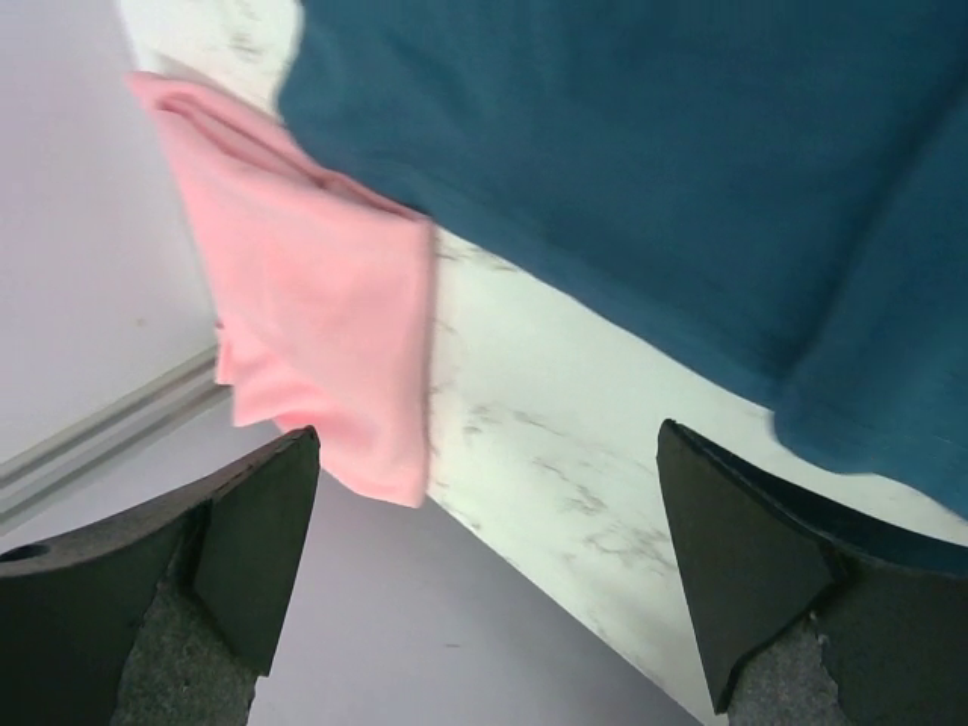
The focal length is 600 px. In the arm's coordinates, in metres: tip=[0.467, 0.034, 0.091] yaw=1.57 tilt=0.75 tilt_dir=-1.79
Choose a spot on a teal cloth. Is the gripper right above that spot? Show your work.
Teal cloth: pixel (734, 174)
Where the gripper would land: (636, 313)
Offset right in the picture: about 0.018 m
Offset up in the picture: about 0.050 m
Picture right, in the arm's axes = (cos(yaw), sin(yaw)) = (cos(1.57), sin(1.57)) = (0.001, 1.000)
Picture up, in the arm's axes = (-sin(yaw), cos(yaw)) = (-1.000, 0.001)
Move = offset right * picture right + offset up * picture up = 0.018 * (0.001, 1.000) + 0.050 * (-1.000, 0.001) = (-0.050, 0.018) m
Target = tip + move = (0.467, 0.034) + (-0.050, 0.018) = (0.417, 0.052) m
Distance to move = sqrt((-0.050)^2 + 0.018^2) = 0.053 m
Lined up (within 0.02 m)? 0.053 >= 0.02, so no
